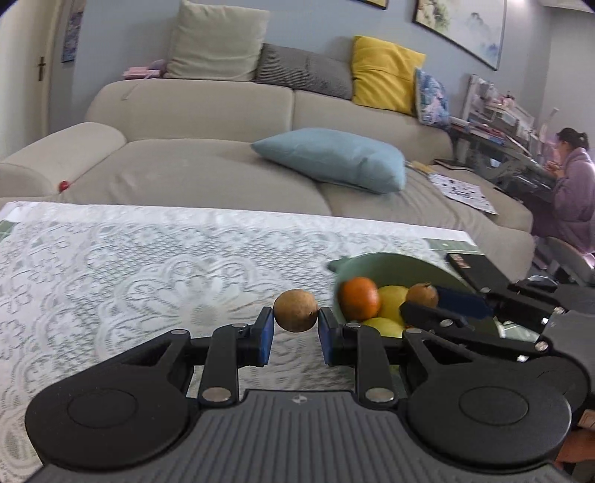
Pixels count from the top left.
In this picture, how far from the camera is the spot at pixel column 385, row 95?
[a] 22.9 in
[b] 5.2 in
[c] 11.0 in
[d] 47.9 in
d
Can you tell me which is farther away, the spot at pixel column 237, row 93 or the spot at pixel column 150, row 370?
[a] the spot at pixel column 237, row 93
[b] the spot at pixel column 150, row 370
a
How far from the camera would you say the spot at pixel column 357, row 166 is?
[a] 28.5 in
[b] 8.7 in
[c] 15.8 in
a
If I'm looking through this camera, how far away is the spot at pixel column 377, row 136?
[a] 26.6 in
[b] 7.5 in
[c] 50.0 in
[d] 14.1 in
c
